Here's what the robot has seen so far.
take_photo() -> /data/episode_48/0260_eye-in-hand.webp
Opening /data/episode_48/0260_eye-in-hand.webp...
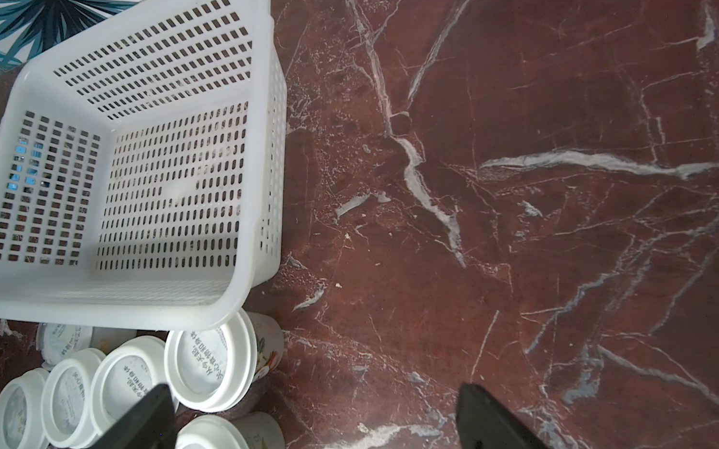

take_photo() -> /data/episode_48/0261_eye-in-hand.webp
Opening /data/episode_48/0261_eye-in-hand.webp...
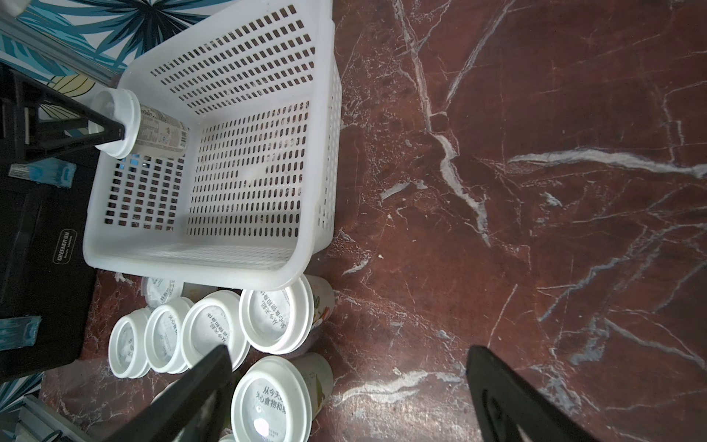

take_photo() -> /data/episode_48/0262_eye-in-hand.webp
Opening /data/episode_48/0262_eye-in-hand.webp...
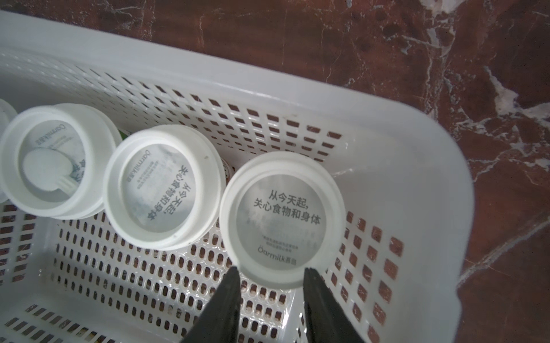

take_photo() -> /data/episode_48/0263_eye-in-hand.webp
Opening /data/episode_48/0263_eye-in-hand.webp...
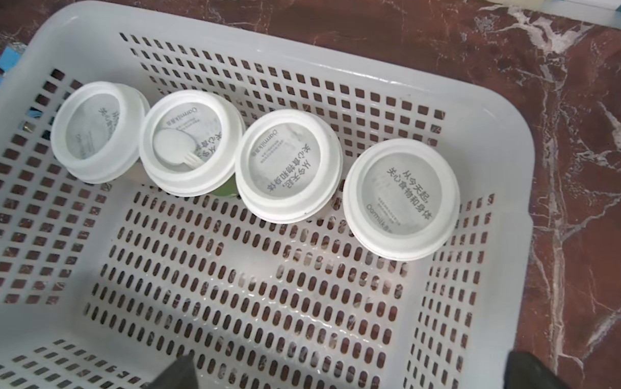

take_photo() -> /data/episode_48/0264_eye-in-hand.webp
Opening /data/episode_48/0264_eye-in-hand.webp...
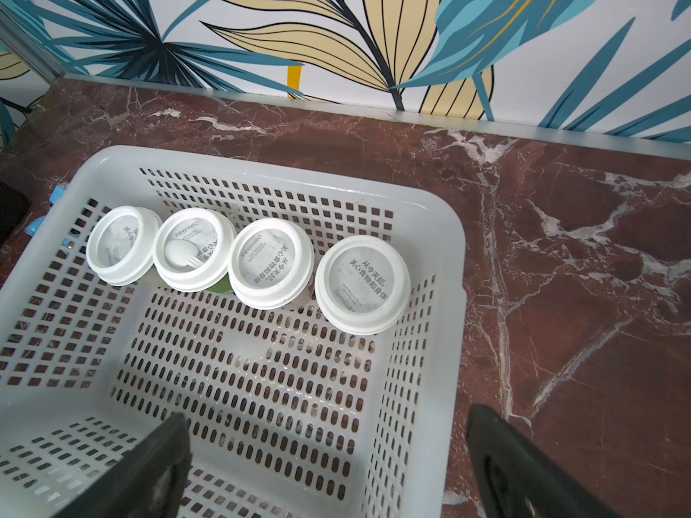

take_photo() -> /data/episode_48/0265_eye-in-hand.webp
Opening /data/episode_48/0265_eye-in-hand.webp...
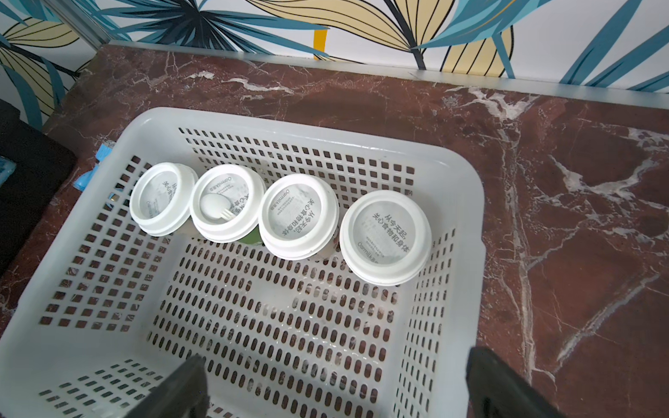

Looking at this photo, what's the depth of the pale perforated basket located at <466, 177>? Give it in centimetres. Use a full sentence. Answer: The pale perforated basket located at <466, 177> appears at a camera distance of 20.4 centimetres.
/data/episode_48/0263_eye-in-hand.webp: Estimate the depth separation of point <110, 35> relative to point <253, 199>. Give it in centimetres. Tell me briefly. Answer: Relative to point <253, 199>, point <110, 35> is further back by 5.3 centimetres.
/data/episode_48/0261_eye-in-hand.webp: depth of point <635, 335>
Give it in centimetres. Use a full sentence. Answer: The distance between the camera and point <635, 335> comes out to 17.3 centimetres.
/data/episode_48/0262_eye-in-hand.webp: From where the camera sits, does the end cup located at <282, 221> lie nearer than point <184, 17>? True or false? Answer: true
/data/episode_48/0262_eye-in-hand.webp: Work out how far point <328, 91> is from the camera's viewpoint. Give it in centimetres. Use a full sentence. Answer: The estimated depth of point <328, 91> from the camera is 8.2 centimetres.
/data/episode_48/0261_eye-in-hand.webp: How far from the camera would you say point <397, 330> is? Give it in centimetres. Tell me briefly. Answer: The range from the camera to point <397, 330> is 24.0 centimetres.
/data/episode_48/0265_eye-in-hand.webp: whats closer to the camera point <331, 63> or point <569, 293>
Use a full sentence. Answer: Of point <331, 63> and point <569, 293>, the shallower in depth is point <569, 293>.
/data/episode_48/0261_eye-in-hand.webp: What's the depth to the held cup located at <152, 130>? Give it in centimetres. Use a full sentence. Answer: In camera coordinates, the held cup located at <152, 130> has a depth of 29.8 centimetres.
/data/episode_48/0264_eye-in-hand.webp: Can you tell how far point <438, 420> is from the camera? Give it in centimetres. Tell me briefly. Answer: Looking through the camera, point <438, 420> is about 16.4 centimetres away.
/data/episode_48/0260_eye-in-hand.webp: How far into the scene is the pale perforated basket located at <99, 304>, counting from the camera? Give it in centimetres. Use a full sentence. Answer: The distance between the lens and the pale perforated basket located at <99, 304> is 21.8 centimetres.
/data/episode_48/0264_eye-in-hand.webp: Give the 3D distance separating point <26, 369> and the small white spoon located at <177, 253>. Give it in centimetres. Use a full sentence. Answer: The segment joining point <26, 369> and the small white spoon located at <177, 253> has a length of 16.4 centimetres.
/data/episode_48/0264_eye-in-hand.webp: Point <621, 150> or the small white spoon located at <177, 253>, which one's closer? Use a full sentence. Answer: Of the small white spoon located at <177, 253> and point <621, 150>, the camera is closer to the small white spoon located at <177, 253>.
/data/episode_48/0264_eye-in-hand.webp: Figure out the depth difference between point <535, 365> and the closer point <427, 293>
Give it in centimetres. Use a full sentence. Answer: The distance from the camera to point <535, 365> exceeds that to point <427, 293> by 5.1 centimetres.
